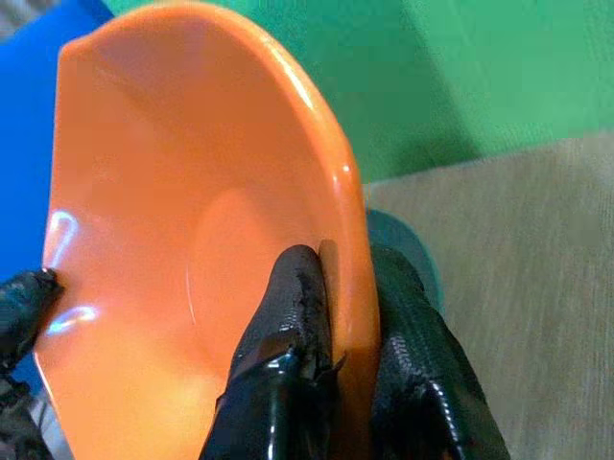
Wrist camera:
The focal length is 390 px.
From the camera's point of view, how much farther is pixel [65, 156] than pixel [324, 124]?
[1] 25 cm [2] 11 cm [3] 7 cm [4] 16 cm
2
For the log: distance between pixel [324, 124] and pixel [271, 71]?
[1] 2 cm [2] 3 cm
1
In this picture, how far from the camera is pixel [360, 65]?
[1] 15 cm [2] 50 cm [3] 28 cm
3
